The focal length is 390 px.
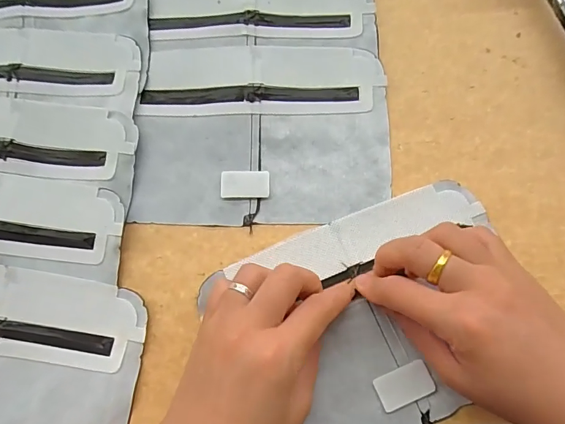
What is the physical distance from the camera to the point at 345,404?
23.0 centimetres

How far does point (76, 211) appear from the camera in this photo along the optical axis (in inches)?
10.21

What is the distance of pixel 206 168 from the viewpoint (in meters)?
0.271

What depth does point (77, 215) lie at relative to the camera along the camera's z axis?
0.259 metres

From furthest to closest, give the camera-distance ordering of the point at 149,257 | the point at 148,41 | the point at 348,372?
1. the point at 148,41
2. the point at 149,257
3. the point at 348,372

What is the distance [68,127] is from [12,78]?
6.0 centimetres

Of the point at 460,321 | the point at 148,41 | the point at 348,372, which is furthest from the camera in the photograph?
the point at 148,41

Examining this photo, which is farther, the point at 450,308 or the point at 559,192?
the point at 559,192

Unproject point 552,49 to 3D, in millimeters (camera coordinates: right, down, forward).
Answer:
(199, -120, 288)

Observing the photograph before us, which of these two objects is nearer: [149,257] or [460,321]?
[460,321]

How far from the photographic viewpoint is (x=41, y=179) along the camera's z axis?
10.46 inches

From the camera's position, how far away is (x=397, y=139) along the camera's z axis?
0.274m

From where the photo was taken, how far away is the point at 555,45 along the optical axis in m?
0.289

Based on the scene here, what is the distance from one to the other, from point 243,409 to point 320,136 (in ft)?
0.582

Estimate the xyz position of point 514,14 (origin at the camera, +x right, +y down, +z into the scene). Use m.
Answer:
(0.176, -0.150, 0.297)

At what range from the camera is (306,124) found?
0.905 feet

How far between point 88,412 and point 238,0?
298 mm

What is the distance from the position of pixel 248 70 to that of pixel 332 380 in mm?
215

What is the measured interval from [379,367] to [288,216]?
0.358ft

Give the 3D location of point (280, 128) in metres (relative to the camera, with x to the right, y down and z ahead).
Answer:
(-0.001, -0.059, 0.276)

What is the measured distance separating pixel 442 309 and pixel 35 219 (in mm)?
256

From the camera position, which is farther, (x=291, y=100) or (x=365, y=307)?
(x=291, y=100)

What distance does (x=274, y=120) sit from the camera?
27.6cm
